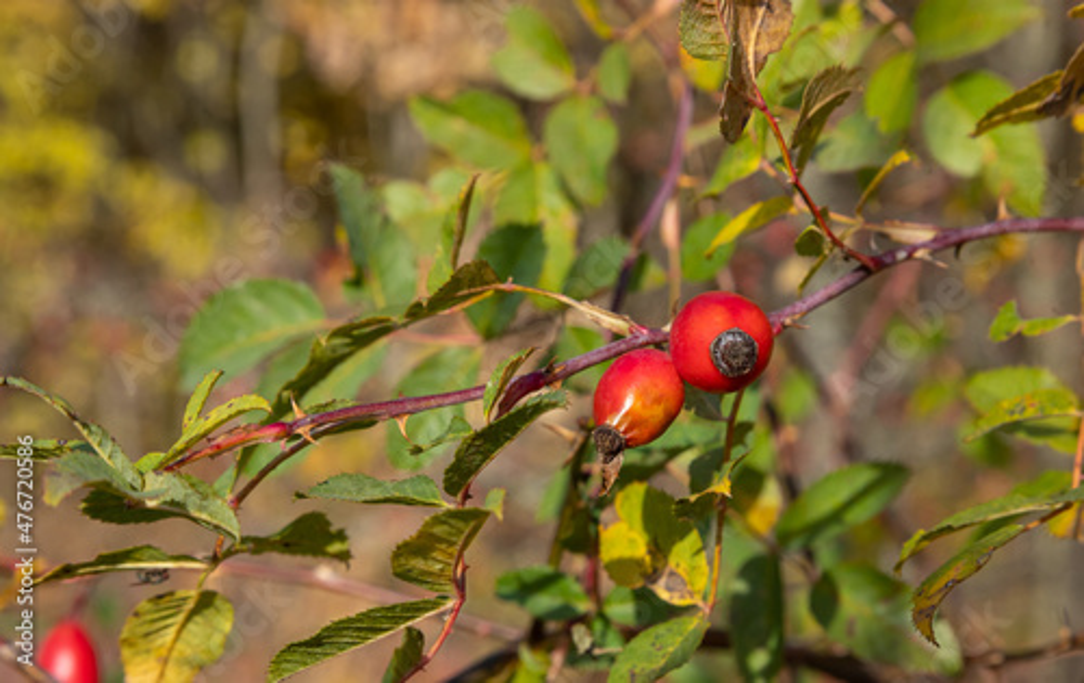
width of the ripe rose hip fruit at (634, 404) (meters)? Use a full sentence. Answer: For the ripe rose hip fruit at (634, 404), the width is 0.011 m.
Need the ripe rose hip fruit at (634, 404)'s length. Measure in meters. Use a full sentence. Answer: The longest measurement of the ripe rose hip fruit at (634, 404) is around 0.021 m.
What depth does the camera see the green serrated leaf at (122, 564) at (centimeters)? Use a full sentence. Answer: The green serrated leaf at (122, 564) appears at a camera distance of 18.6 cm.
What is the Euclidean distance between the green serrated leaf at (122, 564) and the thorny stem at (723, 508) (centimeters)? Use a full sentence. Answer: The thorny stem at (723, 508) lies at a distance from the green serrated leaf at (122, 564) of about 9.1 cm.
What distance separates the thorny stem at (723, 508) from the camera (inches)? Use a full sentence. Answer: The thorny stem at (723, 508) is at a depth of 7.6 in.
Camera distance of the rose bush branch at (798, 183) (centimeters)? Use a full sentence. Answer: The rose bush branch at (798, 183) lies at roughly 18.7 cm from the camera.
